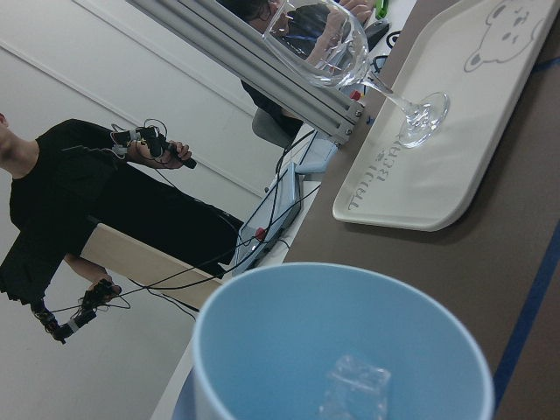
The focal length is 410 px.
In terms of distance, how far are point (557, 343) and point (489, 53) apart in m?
0.232

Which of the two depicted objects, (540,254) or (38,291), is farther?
(38,291)

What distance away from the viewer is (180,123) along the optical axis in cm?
244.2

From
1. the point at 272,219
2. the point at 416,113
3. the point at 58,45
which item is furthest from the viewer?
the point at 58,45

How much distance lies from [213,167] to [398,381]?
7.898 feet

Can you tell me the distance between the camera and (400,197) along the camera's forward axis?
36.7 cm

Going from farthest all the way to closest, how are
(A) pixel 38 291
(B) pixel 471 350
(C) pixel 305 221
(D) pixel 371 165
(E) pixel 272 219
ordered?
(A) pixel 38 291, (E) pixel 272 219, (C) pixel 305 221, (D) pixel 371 165, (B) pixel 471 350

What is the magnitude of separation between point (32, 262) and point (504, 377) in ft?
3.787

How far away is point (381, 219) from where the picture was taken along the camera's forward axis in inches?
14.77

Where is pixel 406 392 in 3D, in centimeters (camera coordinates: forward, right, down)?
(15.3, 4.7, 6.8)

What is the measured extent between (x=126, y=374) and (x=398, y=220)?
2.309 meters

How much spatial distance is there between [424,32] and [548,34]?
6.65 inches

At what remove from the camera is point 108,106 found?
2314 millimetres

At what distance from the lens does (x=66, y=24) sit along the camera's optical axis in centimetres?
225.5

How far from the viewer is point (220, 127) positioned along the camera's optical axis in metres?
2.515

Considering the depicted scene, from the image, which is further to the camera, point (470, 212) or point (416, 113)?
point (416, 113)

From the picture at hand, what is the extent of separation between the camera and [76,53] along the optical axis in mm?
2270

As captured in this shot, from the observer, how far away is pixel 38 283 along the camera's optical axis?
1071 mm

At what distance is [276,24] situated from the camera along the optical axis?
382 mm

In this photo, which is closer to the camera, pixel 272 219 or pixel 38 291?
pixel 272 219

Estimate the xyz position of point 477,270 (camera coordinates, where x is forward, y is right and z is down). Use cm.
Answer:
(26.3, 12.7, 3.8)

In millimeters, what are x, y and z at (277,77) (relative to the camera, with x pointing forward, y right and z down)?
(565, -4, -187)

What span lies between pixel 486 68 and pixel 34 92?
8.064 feet
